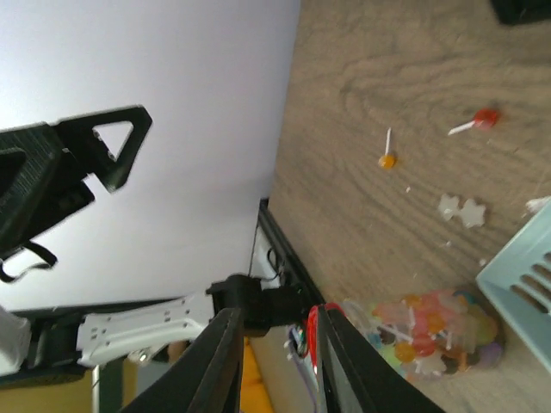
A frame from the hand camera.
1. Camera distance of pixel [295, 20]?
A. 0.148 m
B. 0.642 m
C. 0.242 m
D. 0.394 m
B
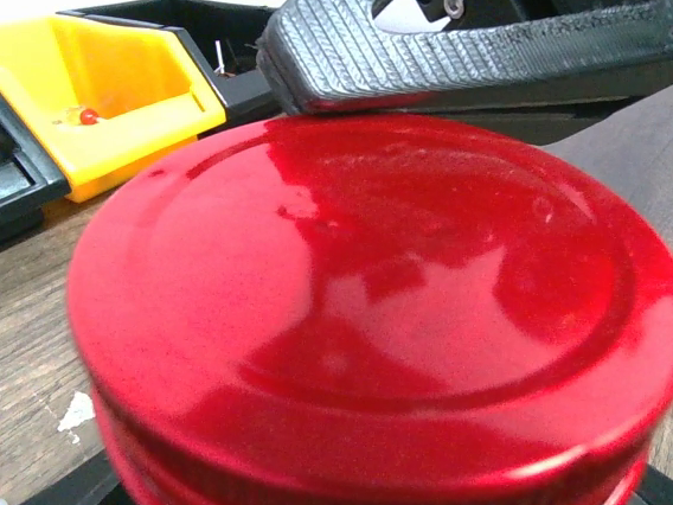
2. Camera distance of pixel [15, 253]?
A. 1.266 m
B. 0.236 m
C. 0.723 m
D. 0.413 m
B
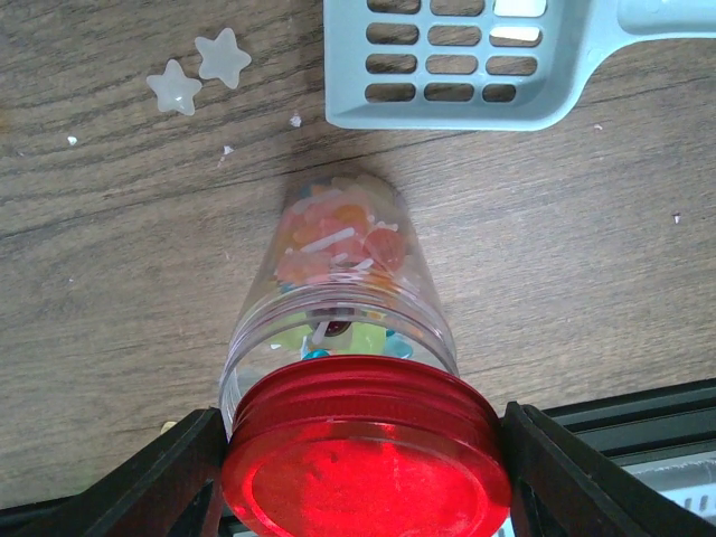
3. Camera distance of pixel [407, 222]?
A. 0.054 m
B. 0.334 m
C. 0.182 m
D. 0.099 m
C
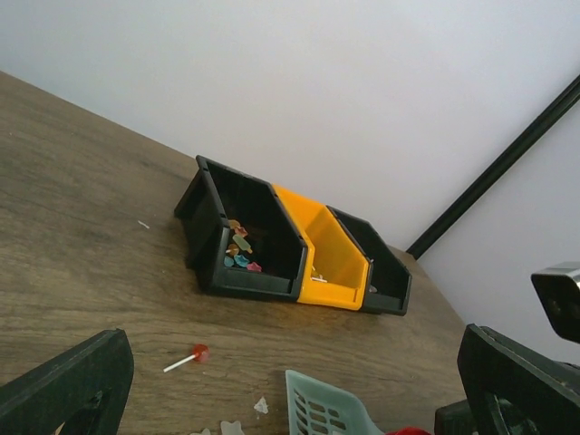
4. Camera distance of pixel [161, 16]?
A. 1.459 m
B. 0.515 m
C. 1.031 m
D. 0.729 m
B
